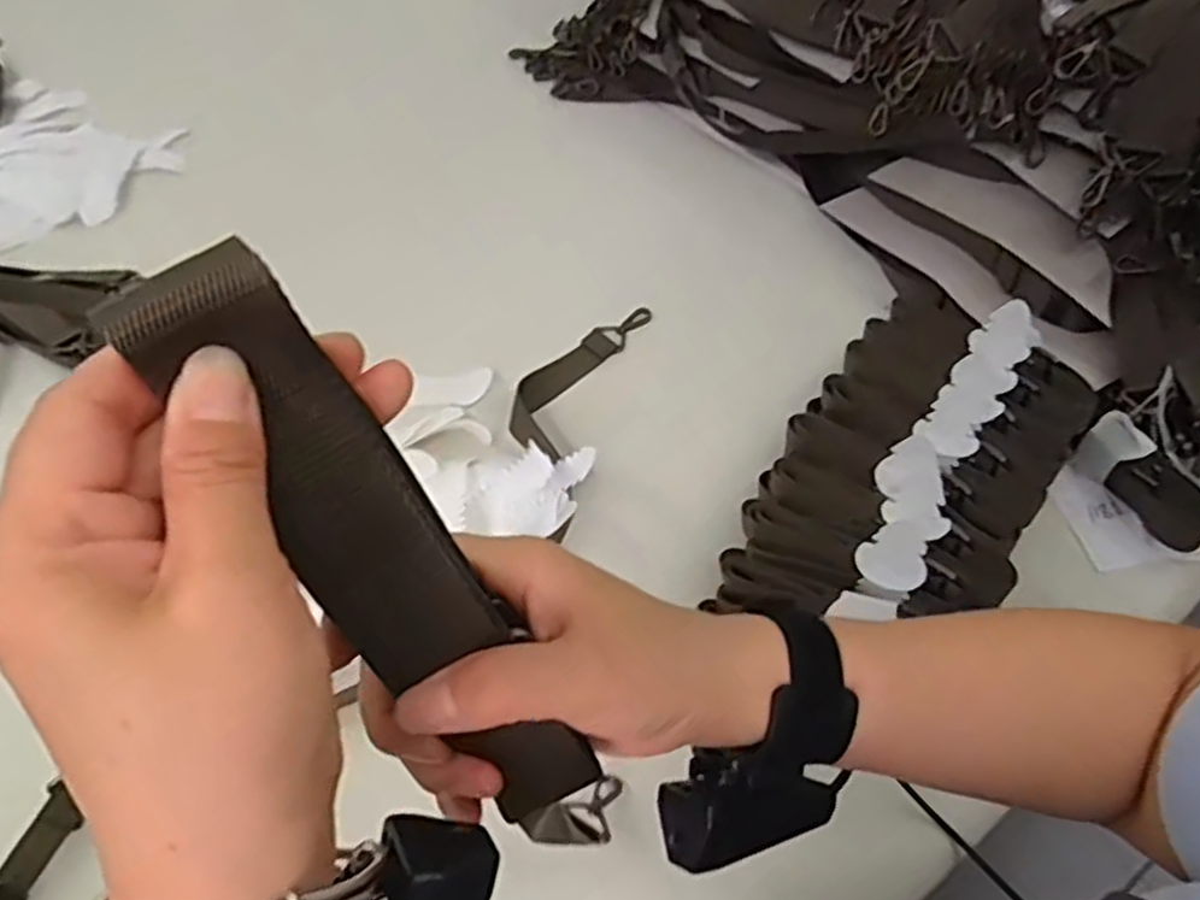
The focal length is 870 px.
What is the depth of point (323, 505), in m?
0.24
